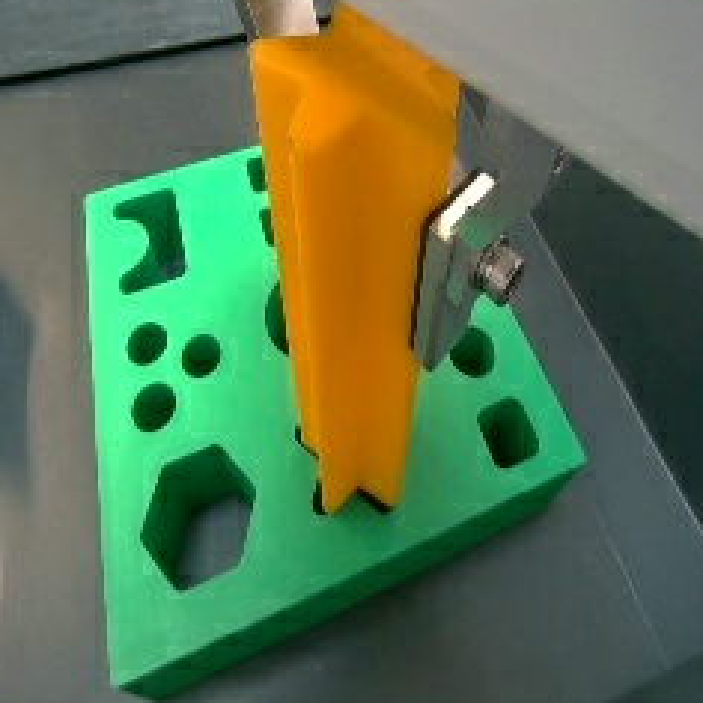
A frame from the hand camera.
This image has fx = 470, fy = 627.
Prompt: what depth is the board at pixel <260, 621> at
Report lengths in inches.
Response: 7.7

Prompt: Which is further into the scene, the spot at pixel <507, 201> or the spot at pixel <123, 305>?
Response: spot at pixel <123, 305>

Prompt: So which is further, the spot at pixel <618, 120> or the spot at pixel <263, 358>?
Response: spot at pixel <263, 358>

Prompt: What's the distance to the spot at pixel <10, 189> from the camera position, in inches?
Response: 14.6

